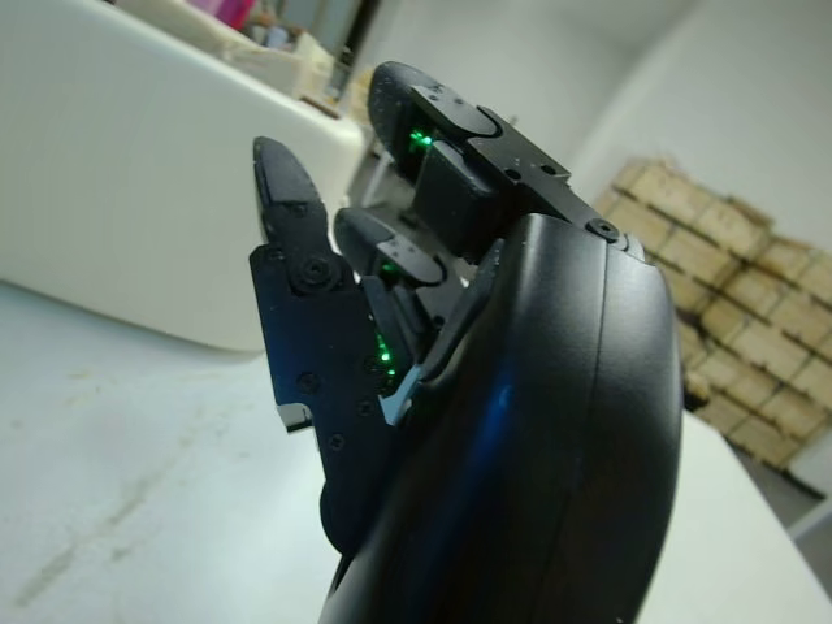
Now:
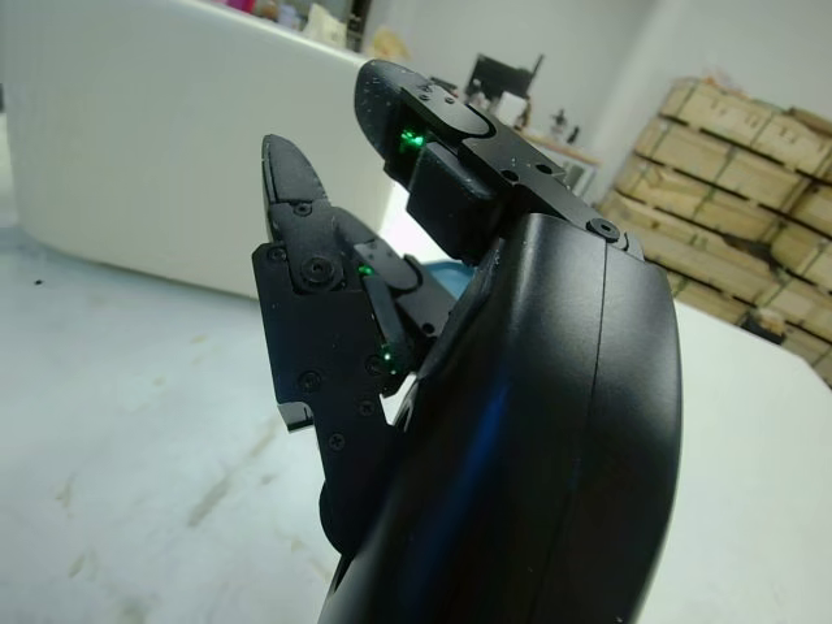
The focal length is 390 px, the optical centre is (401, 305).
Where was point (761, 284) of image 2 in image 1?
[690, 349]
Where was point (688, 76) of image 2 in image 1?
[642, 156]
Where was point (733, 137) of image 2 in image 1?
[676, 215]
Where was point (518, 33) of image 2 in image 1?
[495, 92]
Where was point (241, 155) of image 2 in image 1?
[163, 185]
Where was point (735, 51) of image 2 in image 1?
[684, 138]
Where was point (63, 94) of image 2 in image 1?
out of view
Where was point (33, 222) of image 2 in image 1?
out of view
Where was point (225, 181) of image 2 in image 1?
[143, 208]
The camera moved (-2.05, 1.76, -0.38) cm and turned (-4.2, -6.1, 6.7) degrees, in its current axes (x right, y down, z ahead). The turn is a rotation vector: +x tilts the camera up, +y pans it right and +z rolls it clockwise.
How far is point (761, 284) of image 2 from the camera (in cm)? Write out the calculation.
Match in image 1: (690, 349)
Lens distortion: small
With the camera's turn undone = (690, 349) rotated by (4.2, 6.1, -6.7) degrees = (761, 283)
Shift in y = 283 - 284 = -1 px, too small to triangulate
Estimated depth ≈ 267.1 cm
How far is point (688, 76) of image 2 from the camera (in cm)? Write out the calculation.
Match in image 1: (642, 156)
Lens distortion: small
With the camera's turn undone = (642, 156) rotated by (4.2, 6.1, -6.7) degrees = (690, 76)
Shift in x = 690 - 688 = 2 px, too small to triangulate
Estimated depth ≈ 276.2 cm
